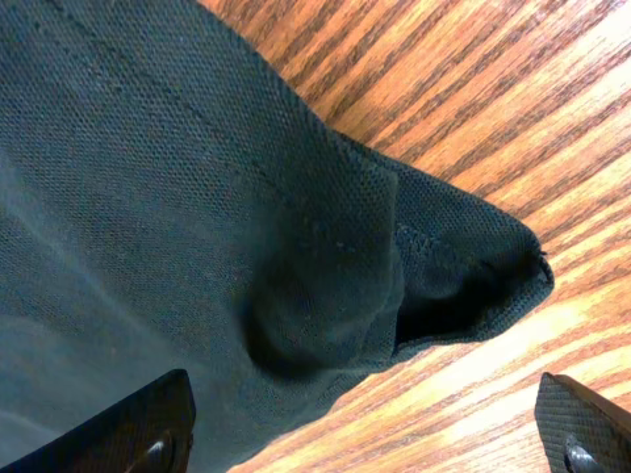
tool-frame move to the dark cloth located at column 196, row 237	4 cm to the left, 3 cm up, 1 cm forward
